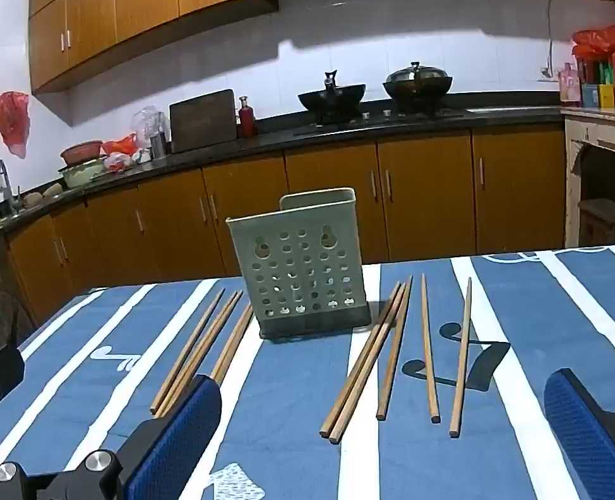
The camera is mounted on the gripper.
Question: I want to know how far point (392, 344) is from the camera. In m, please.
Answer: About 0.369 m.

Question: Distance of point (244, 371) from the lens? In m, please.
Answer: About 0.385 m.

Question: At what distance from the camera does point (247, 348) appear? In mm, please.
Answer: About 423 mm.

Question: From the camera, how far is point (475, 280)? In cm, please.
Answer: About 46.6 cm.

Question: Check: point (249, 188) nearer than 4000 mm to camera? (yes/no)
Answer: Yes.

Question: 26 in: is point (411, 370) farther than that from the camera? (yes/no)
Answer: No.

